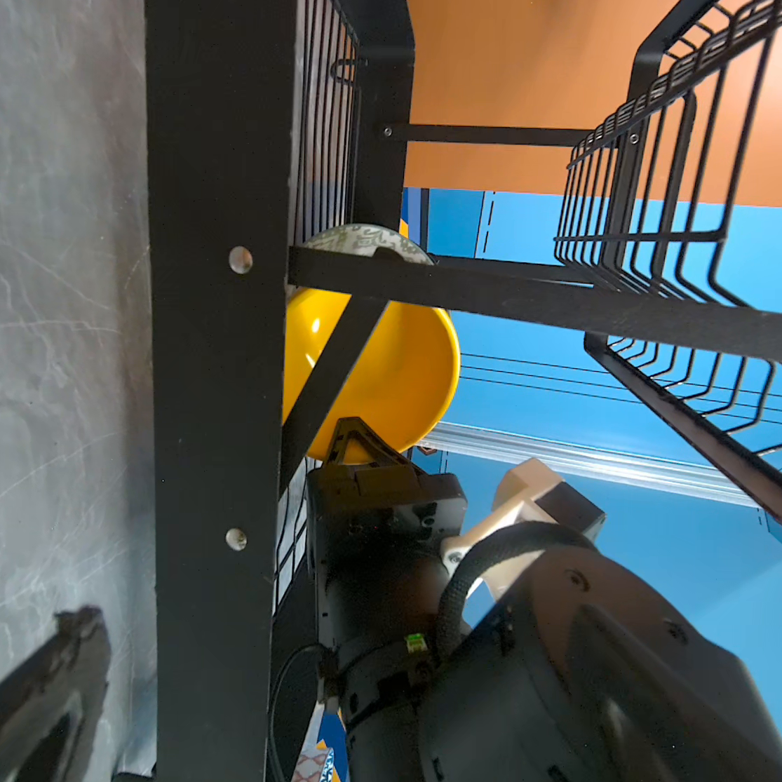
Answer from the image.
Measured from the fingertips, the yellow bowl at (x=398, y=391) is 0.199 m away.
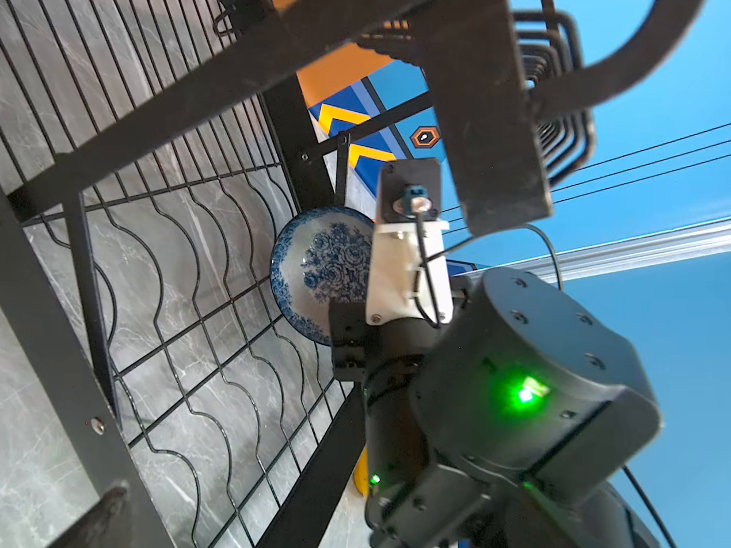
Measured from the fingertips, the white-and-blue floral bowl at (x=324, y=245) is 0.291 m away.
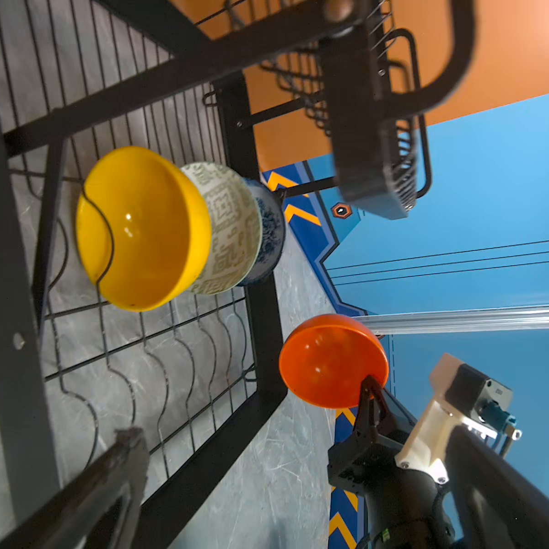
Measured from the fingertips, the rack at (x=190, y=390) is 0.286 m away.
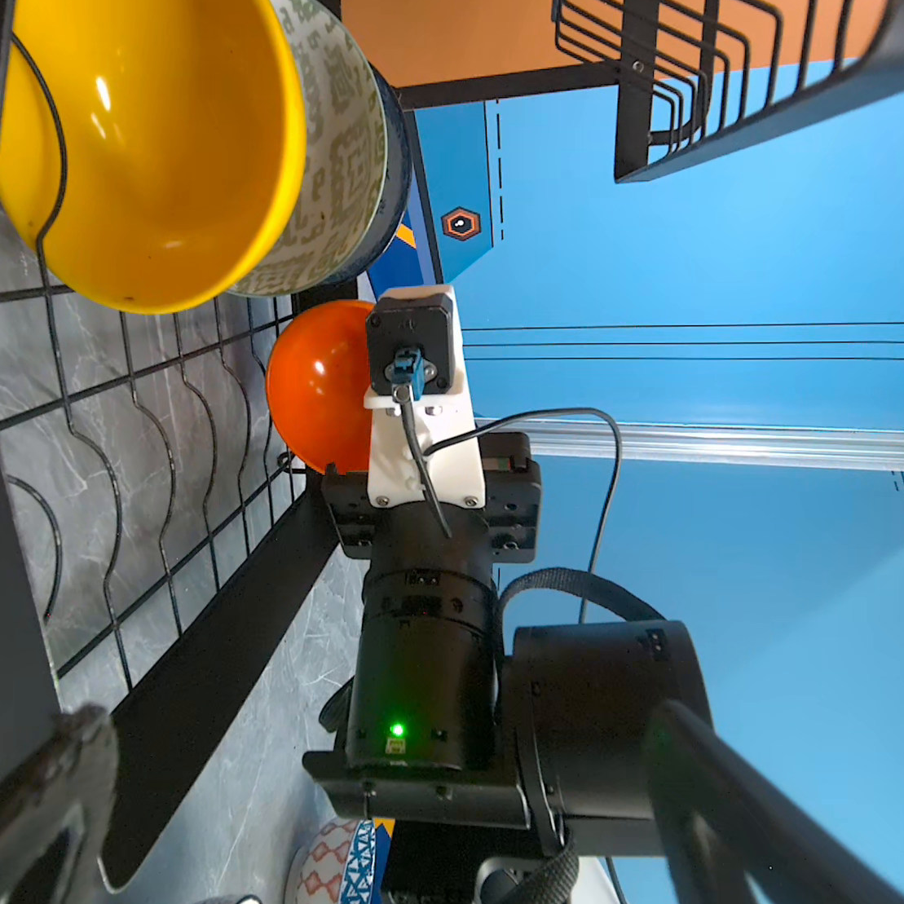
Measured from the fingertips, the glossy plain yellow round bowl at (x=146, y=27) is 0.201 m away.
